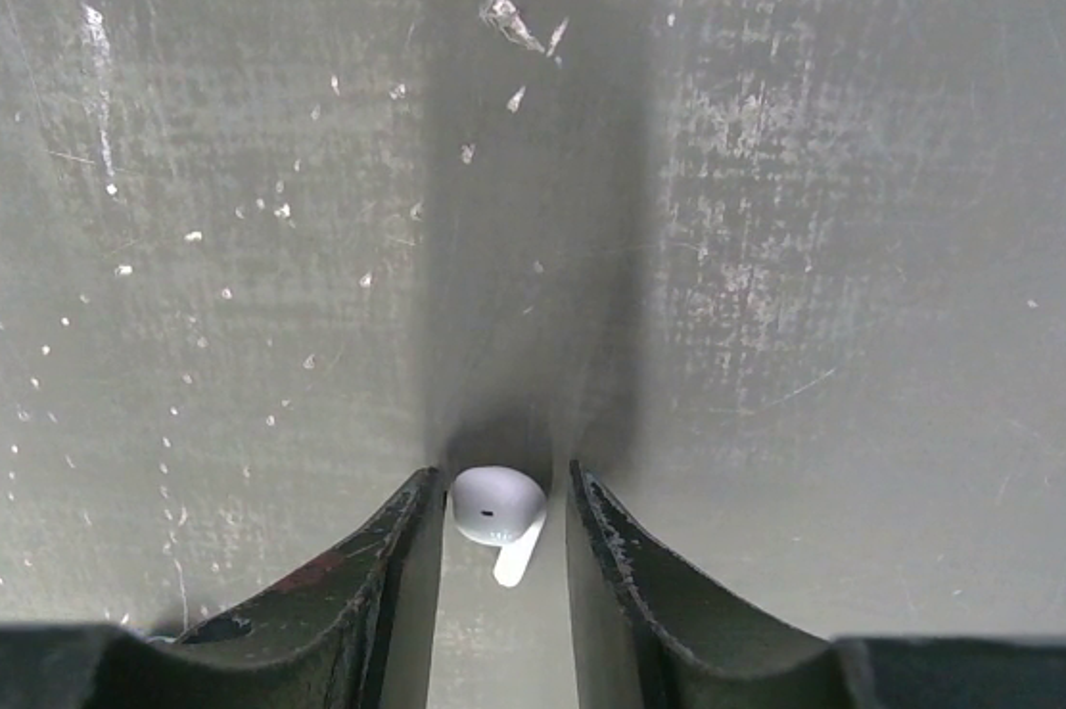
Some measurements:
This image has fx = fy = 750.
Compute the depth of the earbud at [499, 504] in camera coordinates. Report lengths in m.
About 0.147 meters

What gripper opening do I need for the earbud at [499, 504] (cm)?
About 1.7 centimeters

